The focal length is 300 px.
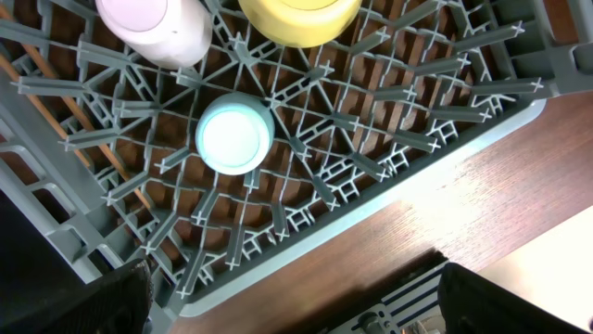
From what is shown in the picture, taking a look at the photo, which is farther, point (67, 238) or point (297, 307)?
point (297, 307)

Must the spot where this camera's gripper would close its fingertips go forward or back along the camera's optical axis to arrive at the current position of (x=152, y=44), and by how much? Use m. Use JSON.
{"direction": "forward", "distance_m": 0.130}

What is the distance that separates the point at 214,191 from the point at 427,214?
0.877 feet

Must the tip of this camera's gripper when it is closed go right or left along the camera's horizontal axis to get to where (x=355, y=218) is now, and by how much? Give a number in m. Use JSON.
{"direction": "right", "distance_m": 0.072}

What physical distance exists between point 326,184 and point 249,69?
0.154 meters

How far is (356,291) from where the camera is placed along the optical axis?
0.400m

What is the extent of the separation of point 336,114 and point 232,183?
5.58 inches

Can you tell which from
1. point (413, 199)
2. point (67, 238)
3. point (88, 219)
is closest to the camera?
point (67, 238)

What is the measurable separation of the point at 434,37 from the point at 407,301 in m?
0.319

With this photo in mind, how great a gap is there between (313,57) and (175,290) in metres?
0.296

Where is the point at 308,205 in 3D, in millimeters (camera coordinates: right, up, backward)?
(17, -46, -351)

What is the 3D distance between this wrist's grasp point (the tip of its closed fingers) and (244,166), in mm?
156

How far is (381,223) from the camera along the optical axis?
38.2cm

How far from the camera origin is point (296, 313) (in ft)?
1.309

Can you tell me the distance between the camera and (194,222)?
0.344m

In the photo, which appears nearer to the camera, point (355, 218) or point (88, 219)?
point (88, 219)

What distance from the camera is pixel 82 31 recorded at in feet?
0.984

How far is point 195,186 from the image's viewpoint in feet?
1.114

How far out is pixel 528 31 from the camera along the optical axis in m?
0.306

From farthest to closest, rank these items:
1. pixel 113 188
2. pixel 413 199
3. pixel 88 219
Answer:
pixel 413 199
pixel 113 188
pixel 88 219

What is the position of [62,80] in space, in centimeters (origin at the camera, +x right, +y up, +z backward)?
(-23.8, 8.8, -30.7)

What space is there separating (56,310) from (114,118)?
296 mm

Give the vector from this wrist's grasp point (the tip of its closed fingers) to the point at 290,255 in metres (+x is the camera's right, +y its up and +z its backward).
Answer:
(-0.004, -0.070, -0.258)

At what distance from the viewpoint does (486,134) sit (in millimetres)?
340

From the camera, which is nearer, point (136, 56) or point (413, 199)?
point (136, 56)

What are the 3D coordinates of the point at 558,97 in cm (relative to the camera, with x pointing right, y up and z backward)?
(32.6, 8.4, -36.7)

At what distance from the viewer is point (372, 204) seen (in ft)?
1.144
